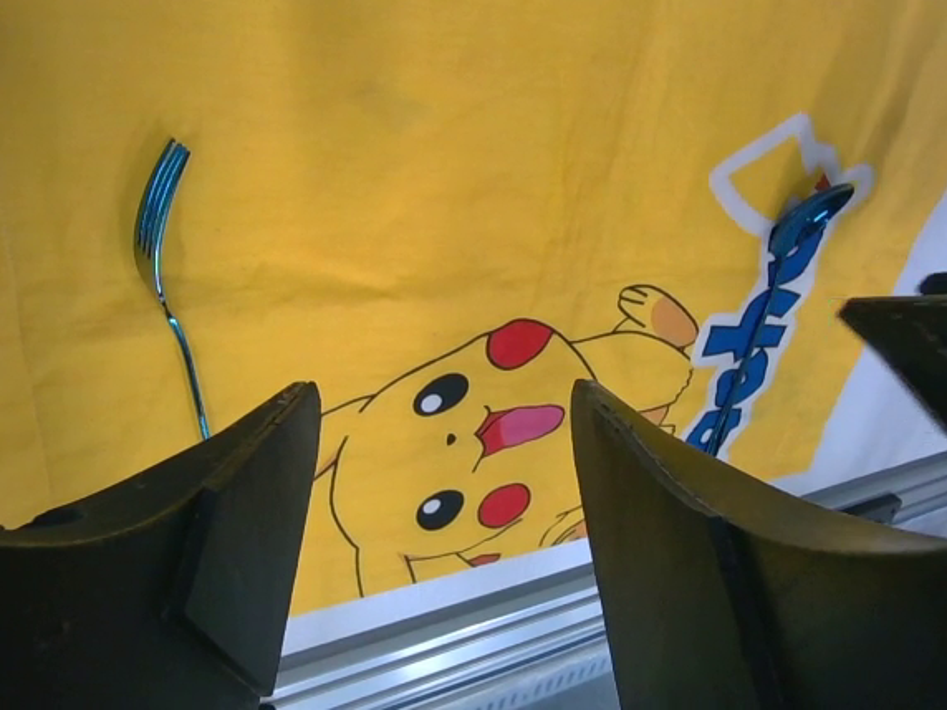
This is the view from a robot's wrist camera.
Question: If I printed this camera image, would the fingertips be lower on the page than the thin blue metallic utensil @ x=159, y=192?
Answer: Yes.

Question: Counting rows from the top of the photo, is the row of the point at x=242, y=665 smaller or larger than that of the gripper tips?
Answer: The row number is larger for the point at x=242, y=665.

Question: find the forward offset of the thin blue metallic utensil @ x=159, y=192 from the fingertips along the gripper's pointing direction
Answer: Around 8.8 centimeters to go.

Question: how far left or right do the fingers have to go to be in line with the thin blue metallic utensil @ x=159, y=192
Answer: That's 9.6 centimeters to the left.

